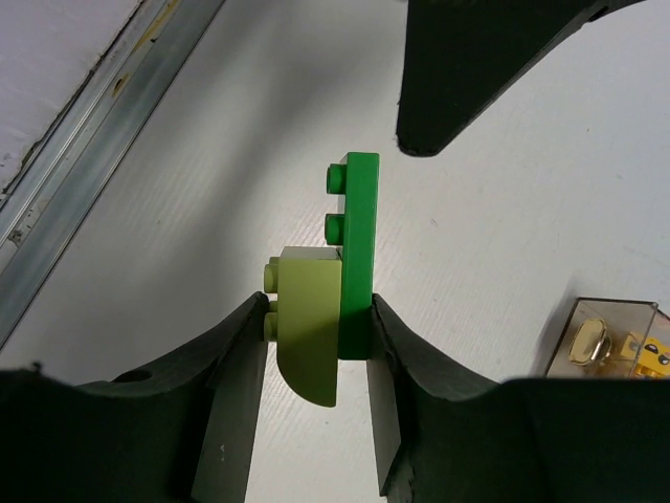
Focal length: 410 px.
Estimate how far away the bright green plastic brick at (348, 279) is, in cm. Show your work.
Physical size: about 6.2 cm
Edges: (345, 359), (353, 153)
Size in the image = sqrt((353 - 345)^2 + (359 - 153)^2) = 206 px
Depth = focal length * physical size / size in the image = 410 * 6.2 / 206 = 12.3 cm
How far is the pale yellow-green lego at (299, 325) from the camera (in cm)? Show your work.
Physical size: about 2.3 cm
Edges: (265, 324), (338, 327)
Size in the image = sqrt((338 - 265)^2 + (327 - 324)^2) = 73 px
Depth = focal length * physical size / size in the image = 410 * 2.3 / 73 = 12.9 cm
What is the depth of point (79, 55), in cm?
24.1
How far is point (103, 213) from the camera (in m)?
0.247
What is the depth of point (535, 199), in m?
0.336
